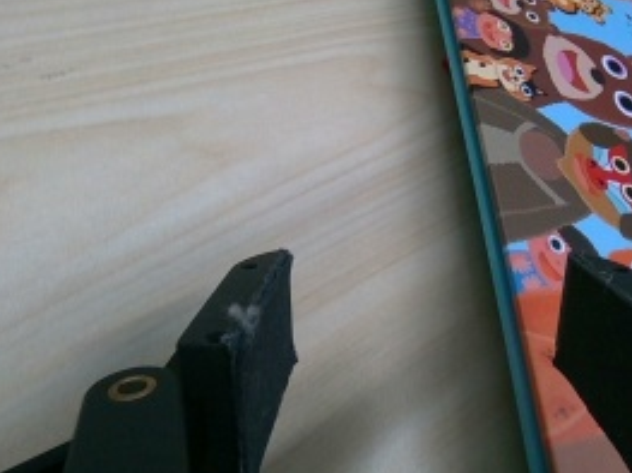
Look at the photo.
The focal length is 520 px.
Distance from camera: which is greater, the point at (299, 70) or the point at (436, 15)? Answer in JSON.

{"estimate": "point at (436, 15)"}

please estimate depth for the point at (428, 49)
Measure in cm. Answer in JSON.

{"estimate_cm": 20.1}

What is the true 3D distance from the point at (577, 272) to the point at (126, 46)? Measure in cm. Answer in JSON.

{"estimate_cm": 14.0}

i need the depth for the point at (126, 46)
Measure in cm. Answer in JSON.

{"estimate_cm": 16.2}

